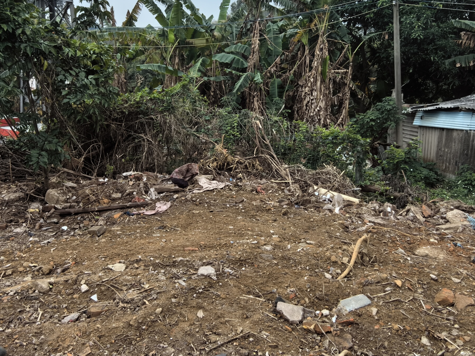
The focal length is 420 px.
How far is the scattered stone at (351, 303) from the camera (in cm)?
292.4
